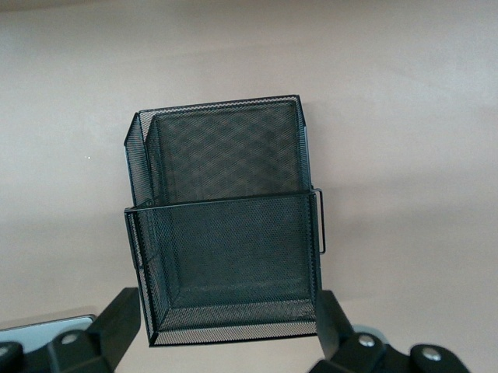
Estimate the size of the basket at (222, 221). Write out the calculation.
Real size ≈ 36.9 cm
Opposite edges: (211, 104), (233, 340)
Size in the image = √((233 - 211)² + (340 - 104)²) = 237 px
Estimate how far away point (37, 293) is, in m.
0.581
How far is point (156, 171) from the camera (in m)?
0.500
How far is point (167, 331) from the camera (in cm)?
43.5
